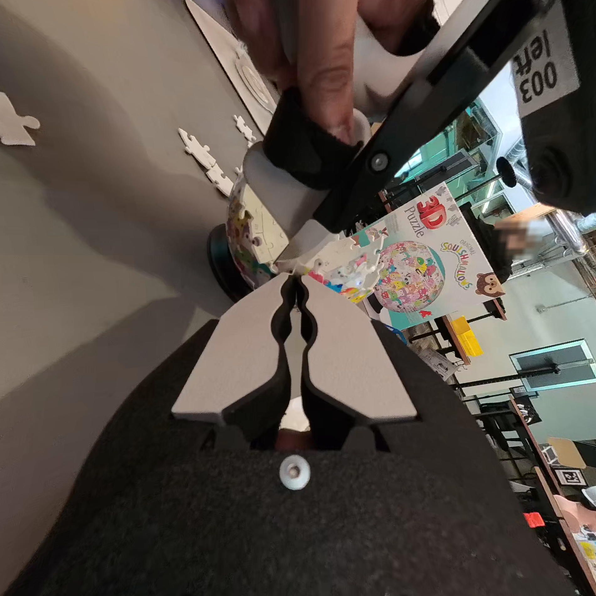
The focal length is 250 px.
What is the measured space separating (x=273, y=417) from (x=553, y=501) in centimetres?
284.9

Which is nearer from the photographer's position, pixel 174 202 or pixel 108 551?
pixel 108 551

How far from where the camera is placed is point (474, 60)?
7.6cm

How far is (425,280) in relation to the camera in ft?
1.33

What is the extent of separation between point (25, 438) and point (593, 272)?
6427 mm

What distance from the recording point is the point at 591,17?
0.264ft

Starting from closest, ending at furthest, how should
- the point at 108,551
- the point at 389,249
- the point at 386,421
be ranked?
the point at 108,551 → the point at 386,421 → the point at 389,249

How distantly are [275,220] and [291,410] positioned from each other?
143 millimetres

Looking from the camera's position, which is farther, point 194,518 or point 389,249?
point 389,249

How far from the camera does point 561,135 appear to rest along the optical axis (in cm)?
10.3

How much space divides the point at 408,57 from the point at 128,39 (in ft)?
0.86

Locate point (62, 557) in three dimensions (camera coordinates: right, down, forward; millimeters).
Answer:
(-39, 43, 41)

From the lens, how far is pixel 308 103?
3.81 inches

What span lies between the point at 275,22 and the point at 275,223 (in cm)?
8.1

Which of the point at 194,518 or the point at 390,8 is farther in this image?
the point at 390,8

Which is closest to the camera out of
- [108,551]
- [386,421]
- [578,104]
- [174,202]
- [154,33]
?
[108,551]

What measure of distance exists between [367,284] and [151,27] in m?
0.34

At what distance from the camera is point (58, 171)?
13.0cm

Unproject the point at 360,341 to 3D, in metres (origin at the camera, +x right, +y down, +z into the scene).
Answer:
(0.021, 0.015, 0.085)

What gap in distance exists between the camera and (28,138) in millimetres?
124

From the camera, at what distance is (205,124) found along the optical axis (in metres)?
0.27

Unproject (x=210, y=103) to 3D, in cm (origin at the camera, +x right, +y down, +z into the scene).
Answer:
(-10.2, -22.7, 29.4)

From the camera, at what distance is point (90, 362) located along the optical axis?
0.11 metres
